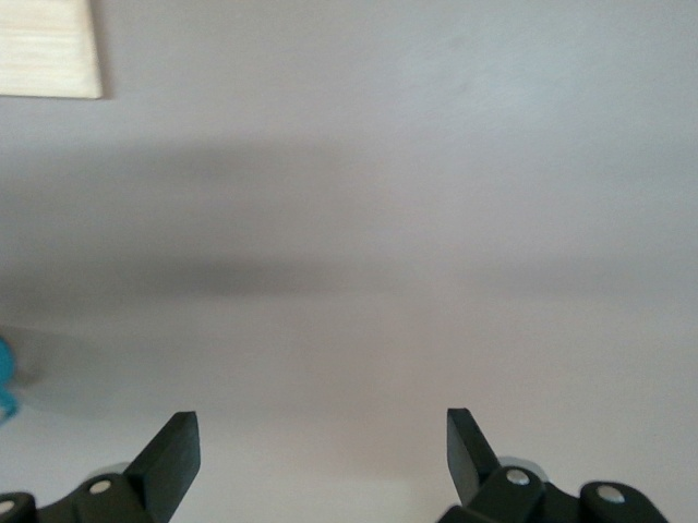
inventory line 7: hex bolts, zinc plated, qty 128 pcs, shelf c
Which one is closer to the lens, the bamboo cutting board at (49, 48) or the point at (4, 375), in this image?
the bamboo cutting board
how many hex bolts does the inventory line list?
128 pcs
Which object has the greater depth, the surface at (213, 81) or the surface at (319, 311)?
the surface at (319, 311)
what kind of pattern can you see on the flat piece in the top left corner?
it has faint, fine streaks that look like wood grain.
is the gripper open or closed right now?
it's open, with a wide gap between the two fingers.
Tell me which of the surface at (26, 286) and the surface at (371, 77) is more distant from the lens.
the surface at (26, 286)
what depth is the surface at (197, 400) at
0.415 m
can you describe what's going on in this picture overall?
it's a view over a mostly empty, pale grey surface with soft shadows across it. two black gripper fingers reach in from the bottom, a light wooden piece pokes in at the top left, and part of something blue shows at the left edge.
